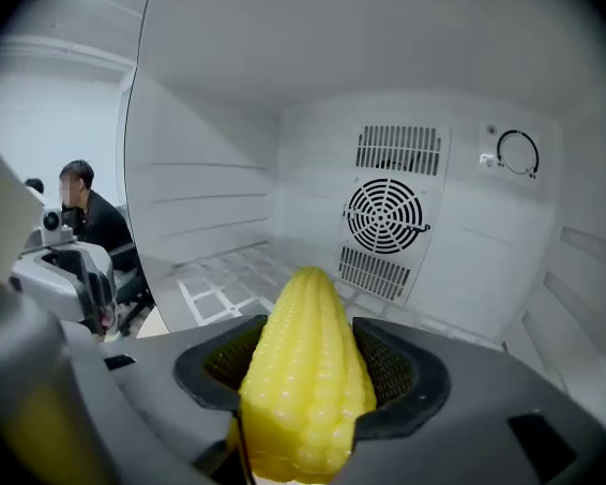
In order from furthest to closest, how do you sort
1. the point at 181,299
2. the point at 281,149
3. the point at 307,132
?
the point at 281,149
the point at 307,132
the point at 181,299

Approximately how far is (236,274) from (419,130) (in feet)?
0.777

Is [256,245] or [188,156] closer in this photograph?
[188,156]

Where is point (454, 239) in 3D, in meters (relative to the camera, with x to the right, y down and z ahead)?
(0.132, -0.002, 0.109)

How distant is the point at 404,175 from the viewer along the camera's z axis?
12.8 centimetres

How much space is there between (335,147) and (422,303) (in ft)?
0.644

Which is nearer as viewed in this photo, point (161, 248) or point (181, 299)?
point (181, 299)

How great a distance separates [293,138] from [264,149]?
4.5 centimetres

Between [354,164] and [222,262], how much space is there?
196mm

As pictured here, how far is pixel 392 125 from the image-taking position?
0.121 metres

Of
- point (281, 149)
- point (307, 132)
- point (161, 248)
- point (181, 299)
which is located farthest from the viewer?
point (281, 149)

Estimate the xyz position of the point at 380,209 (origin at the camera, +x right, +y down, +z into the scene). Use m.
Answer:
(0.078, -0.033, 0.150)

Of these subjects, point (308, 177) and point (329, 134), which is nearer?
point (329, 134)

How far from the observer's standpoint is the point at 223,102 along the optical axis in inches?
5.69

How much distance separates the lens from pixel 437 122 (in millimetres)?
94

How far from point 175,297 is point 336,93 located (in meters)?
0.264

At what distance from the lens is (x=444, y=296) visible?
122 mm

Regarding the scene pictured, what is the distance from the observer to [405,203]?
0.437 feet

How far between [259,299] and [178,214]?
0.434ft

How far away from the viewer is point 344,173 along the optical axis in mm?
169

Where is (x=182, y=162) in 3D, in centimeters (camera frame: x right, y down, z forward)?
(-13.3, -8.7, 14.4)

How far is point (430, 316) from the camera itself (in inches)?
5.27

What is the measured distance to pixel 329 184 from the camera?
0.185 meters
